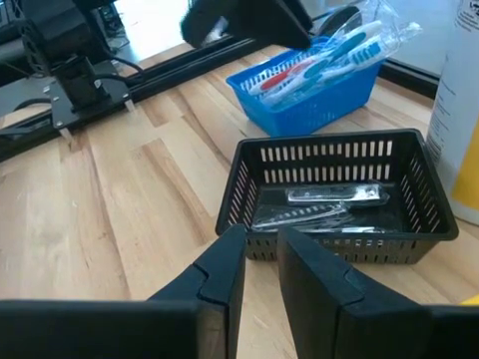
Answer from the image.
If the camera had to dodge the blue bin at (319,95), which way should it dodge, left or right? -> Left.
If a crop mistakenly cut the part of the blue bin at (319,95) out of the photo, which half was removed, left or right? -> Right.
